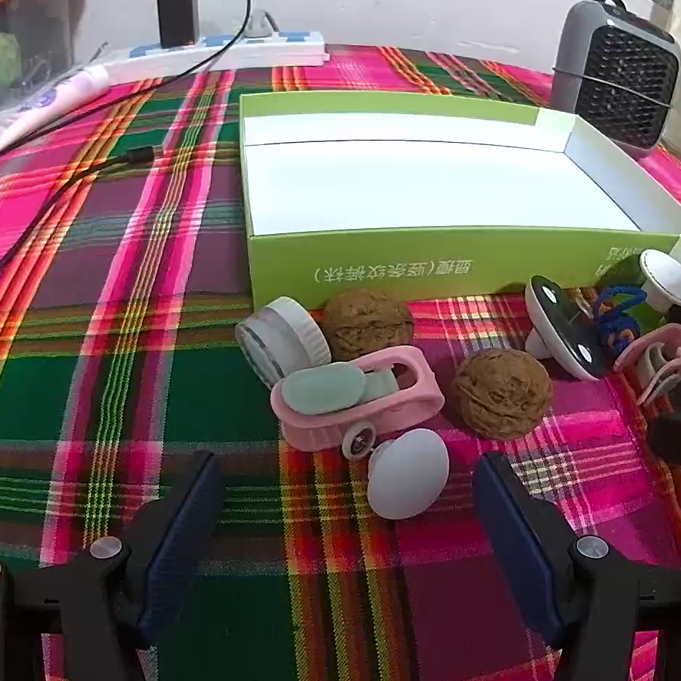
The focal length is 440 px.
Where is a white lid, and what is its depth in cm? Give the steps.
Position in the image: (283, 341)
Endpoints: (262, 307), (297, 370)
Span in pixels = √((297 - 262)² + (370 - 307)²) = 72 px
Real span ≈ 2.1 cm
Distance from the camera = focal length × real span / span in pixels = 440 × 2.1 / 72 = 12.8 cm
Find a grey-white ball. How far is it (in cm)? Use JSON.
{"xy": [409, 483], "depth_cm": 10.5}
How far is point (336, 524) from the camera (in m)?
0.11
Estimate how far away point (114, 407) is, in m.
0.13
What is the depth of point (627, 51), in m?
0.24
